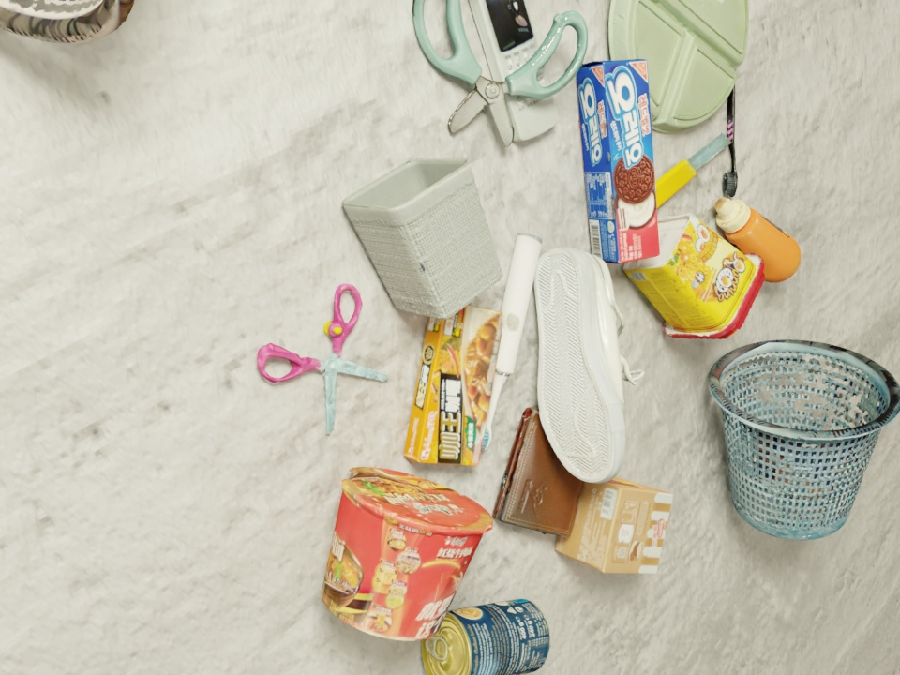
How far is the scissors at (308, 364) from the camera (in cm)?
73.7
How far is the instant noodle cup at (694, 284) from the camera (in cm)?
98.2
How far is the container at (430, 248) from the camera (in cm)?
74.8
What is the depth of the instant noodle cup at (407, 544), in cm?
74.5
